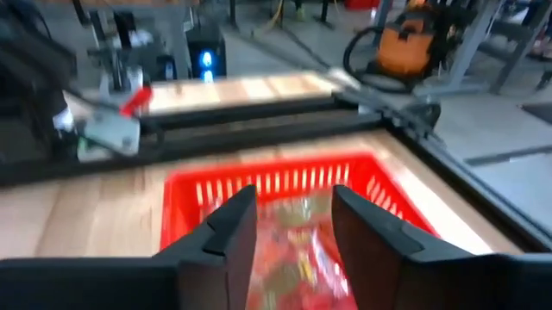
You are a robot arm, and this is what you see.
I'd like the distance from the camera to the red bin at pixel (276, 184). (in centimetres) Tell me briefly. From the viewpoint of this photo, the red bin at pixel (276, 184) is 21.2 cm away.
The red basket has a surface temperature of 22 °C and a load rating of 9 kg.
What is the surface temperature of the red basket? The surface temperature of the red basket is 22 °C.
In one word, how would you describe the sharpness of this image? Blurry
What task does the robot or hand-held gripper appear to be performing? Reaching into a container
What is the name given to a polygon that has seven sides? A heptagon
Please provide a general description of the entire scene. Two dark gripper fingers extend over a red plastic basket that holds several indistinct items, some of them in shiny wrapping. The basket rests on a light wooden surface beside black metal rails. Assorted equipment, including an orange and black object, is visible on a grey floor in the background.
